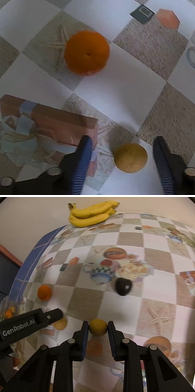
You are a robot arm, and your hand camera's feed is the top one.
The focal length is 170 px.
Do you know how wide the orange at <86, 53> is? (in cm)

3.6 cm

